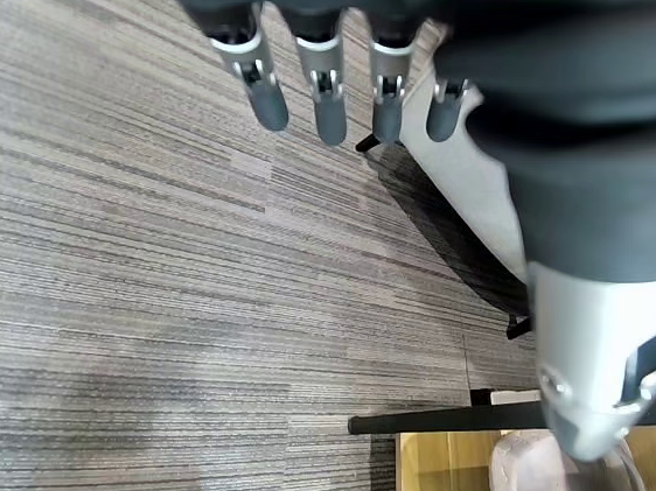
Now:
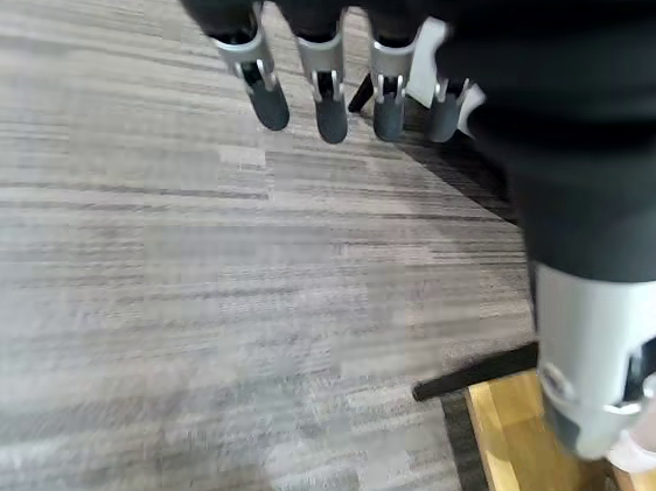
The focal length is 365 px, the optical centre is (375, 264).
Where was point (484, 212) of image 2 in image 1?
[449, 271]
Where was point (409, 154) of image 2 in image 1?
[397, 202]
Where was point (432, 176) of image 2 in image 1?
[412, 227]
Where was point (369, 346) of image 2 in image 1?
[321, 372]
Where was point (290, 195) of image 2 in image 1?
[285, 214]
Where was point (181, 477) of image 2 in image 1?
[119, 460]
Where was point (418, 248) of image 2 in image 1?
[384, 290]
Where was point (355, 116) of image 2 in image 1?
[360, 154]
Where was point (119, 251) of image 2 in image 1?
[114, 229]
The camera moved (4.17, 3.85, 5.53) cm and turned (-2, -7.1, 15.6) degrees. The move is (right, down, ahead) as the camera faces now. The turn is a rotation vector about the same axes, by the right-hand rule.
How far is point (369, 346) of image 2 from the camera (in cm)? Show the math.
Same point in image 1: (321, 372)
Lens distortion: small
Corrected for the turn = (321, 372) rotated by (2, 7.1, -15.6) degrees = (395, 362)
Parallax in x = 395 - 369 = 26 px
Pixels from centre = 395 - 375 = 20 px
Depth = (focal length · move right - pixels from centre · move ahead) / parallax = (365 · 4.17 - 20 · 5.53) / 26 = (1522.05 - 110.6) / 26 = 1411.45 / 26 = 54.3 cm
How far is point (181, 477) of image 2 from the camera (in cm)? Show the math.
Same point in image 1: (119, 460)
Lens distortion: small
Corrected for the turn = (119, 460) rotated by (2, 7.1, -15.6) degrees = (238, 482)
Parallax in x = 238 - 181 = 57 px
Pixels from centre = 238 - 375 = -137 px
Depth = (focal length · move right - pixels from centre · move ahead) / parallax = (365 · 4.17 - (-137) · 5.53) / 57 = (1522.05 - (-757.61)) / 57 = 2279.66 / 57 = 40.0 cm
